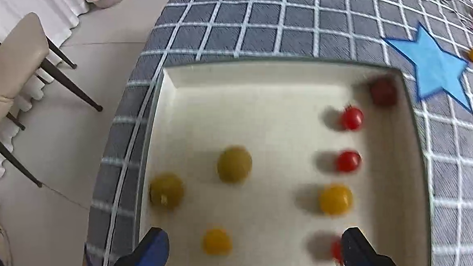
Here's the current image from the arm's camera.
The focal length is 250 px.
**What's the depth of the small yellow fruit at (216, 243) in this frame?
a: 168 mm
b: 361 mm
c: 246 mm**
a

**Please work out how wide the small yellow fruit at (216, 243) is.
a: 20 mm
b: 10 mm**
a

